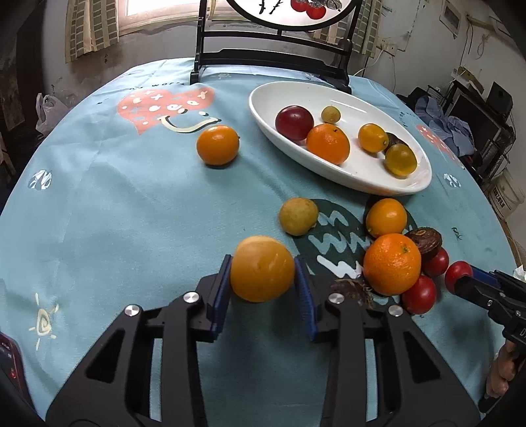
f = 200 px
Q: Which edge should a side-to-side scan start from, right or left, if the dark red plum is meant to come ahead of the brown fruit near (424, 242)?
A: Left
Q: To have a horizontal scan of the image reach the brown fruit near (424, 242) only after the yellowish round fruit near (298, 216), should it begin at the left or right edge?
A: Left
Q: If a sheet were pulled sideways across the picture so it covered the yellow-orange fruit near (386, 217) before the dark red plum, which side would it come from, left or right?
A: Right
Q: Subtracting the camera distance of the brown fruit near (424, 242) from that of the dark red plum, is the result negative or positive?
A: Positive
